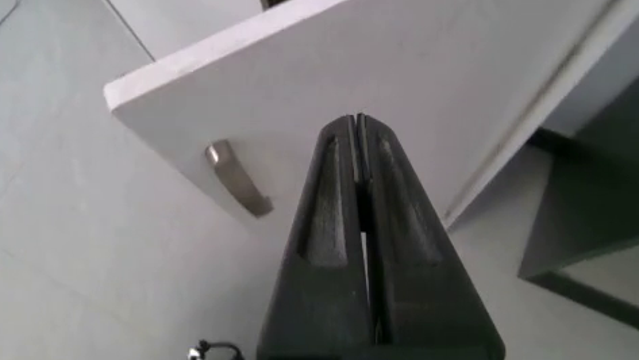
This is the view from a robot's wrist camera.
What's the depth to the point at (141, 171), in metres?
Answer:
1.181 metres
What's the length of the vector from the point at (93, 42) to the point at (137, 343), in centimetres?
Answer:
89.2 centimetres
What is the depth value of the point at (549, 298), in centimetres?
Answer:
93.9 centimetres
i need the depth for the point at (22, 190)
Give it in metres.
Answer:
1.229 metres
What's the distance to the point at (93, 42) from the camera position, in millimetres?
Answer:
1332 millimetres
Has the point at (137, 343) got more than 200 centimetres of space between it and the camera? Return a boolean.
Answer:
False
